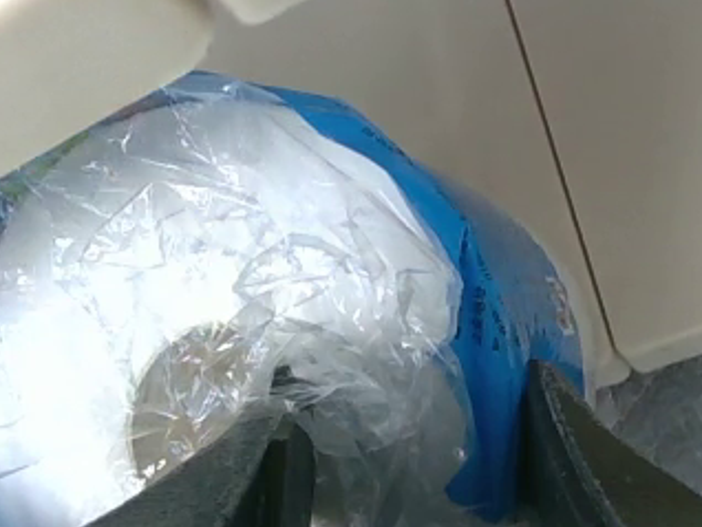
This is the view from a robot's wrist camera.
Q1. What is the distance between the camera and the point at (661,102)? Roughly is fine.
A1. Close to 27 centimetres.

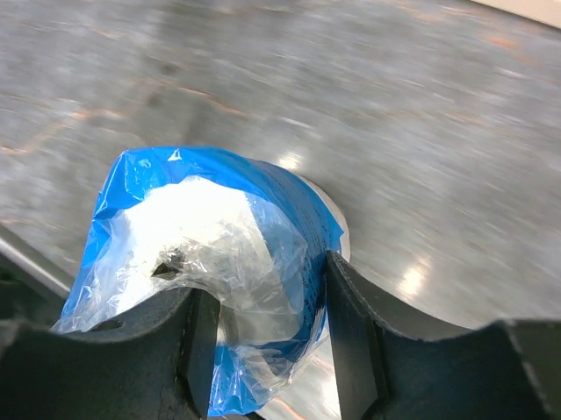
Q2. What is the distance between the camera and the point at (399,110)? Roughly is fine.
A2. Close to 22 centimetres.

